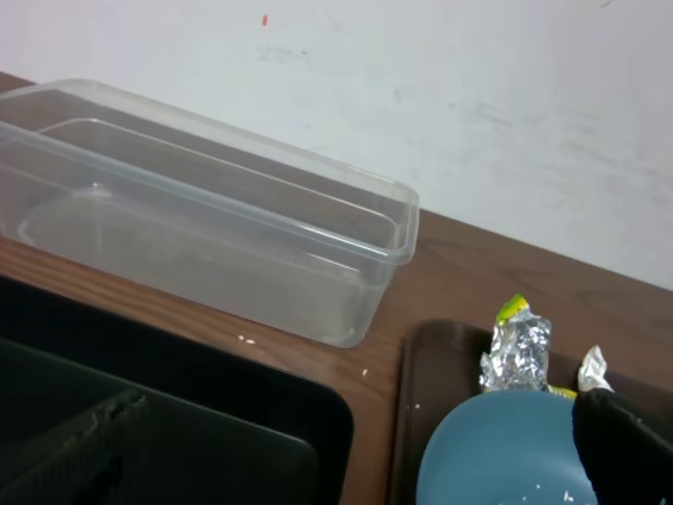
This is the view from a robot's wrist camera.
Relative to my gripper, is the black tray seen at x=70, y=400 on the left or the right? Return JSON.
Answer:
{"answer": "left"}
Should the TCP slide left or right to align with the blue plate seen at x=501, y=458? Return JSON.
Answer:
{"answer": "right"}
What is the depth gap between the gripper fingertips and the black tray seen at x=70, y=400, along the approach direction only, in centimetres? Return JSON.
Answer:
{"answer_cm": 12.0}
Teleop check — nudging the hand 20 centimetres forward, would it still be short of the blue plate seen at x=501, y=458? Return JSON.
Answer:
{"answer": false}
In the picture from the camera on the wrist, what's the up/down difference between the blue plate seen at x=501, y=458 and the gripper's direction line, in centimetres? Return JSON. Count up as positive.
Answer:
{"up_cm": -16.8}
